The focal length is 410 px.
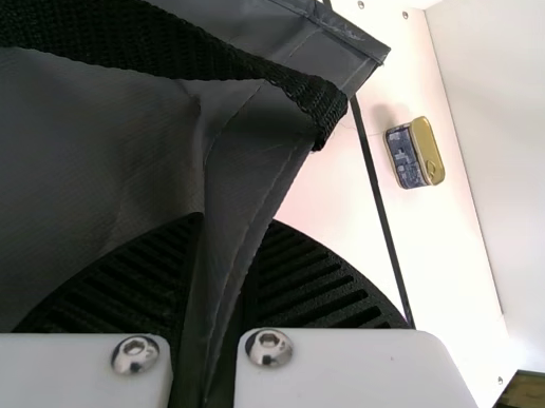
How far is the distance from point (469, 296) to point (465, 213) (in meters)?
0.140

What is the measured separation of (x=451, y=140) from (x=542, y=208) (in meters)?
0.177

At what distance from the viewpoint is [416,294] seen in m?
0.577

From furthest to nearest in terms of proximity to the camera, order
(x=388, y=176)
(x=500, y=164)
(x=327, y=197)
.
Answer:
(x=500, y=164) > (x=388, y=176) > (x=327, y=197)

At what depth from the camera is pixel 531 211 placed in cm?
69.1

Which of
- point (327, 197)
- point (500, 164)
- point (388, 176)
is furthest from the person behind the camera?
point (500, 164)

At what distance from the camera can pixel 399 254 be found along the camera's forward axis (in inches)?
22.18

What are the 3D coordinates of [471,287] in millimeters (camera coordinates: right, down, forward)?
(327, 137, 693)

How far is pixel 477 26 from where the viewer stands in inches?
27.29

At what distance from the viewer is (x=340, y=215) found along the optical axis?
493mm

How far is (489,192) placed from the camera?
73.0cm

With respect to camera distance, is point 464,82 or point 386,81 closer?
point 386,81

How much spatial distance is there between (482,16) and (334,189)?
0.451m

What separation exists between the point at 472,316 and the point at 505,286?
113 millimetres

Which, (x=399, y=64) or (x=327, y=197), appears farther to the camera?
(x=399, y=64)

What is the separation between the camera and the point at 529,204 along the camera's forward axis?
69.0cm

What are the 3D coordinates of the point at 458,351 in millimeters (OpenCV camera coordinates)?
(282, 223, 640)

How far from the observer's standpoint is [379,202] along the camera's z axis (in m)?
0.553

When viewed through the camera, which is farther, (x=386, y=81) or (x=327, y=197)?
(x=386, y=81)

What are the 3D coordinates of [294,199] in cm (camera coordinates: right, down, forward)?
(2.3, -0.5, 44.6)

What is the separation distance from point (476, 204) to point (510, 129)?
14.1 centimetres

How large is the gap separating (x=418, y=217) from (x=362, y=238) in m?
0.143

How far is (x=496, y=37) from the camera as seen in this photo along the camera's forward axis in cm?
67.7
